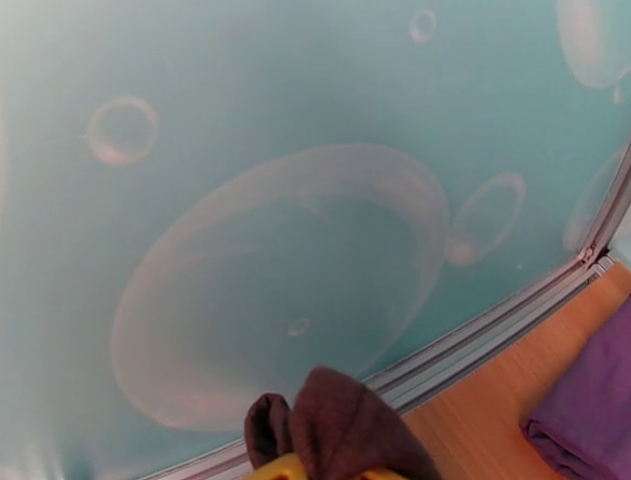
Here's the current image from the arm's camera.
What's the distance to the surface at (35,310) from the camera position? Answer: 21 cm
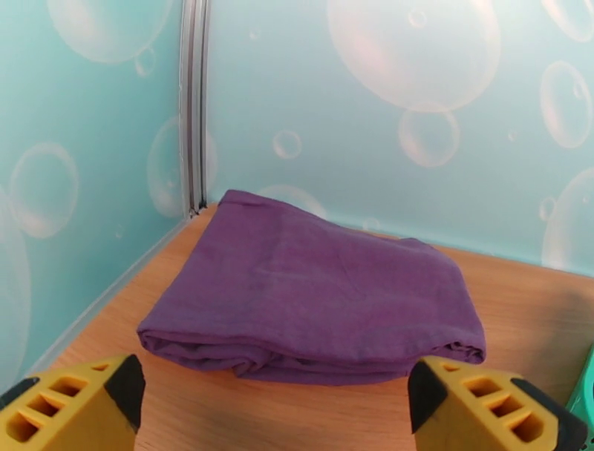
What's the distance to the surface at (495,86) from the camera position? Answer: 36 cm
